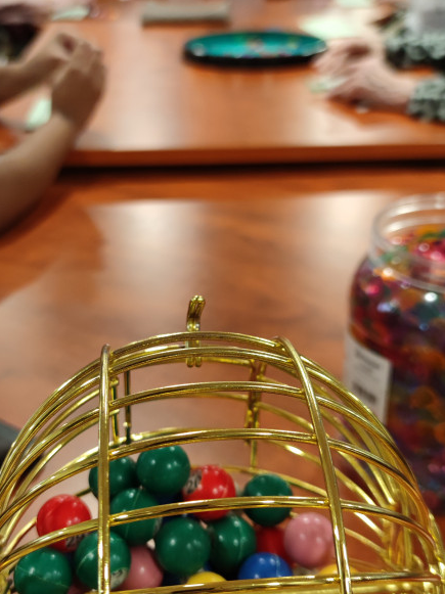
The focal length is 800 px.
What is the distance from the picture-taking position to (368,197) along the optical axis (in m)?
1.06

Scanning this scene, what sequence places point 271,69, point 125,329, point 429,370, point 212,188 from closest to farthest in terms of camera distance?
point 429,370
point 125,329
point 212,188
point 271,69

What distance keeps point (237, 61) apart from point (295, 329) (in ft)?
3.38

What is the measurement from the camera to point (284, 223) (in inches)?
38.9

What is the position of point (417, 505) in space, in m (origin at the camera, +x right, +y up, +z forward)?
(0.08, -0.09, 0.34)

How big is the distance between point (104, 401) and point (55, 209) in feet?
2.60

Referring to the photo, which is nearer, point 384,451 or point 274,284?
point 384,451

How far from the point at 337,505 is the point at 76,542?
0.55 ft

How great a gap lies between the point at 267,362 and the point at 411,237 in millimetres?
314

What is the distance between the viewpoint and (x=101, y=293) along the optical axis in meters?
0.82

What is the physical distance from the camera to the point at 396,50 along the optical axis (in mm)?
1693

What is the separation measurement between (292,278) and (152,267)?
154 millimetres

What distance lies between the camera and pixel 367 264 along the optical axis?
547mm

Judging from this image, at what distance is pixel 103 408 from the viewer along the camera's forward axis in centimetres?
28

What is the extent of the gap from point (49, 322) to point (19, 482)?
1.44ft

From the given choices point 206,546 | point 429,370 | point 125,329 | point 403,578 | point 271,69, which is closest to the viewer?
point 403,578

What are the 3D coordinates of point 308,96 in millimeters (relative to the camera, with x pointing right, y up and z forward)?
(151, 354, 1441)

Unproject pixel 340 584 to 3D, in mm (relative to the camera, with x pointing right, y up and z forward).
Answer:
(36, -89, 246)

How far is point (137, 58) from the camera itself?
175 centimetres

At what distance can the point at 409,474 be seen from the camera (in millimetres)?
338

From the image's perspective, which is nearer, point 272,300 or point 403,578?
point 403,578

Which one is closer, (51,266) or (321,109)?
(51,266)

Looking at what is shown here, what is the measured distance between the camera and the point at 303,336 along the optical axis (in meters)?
0.74
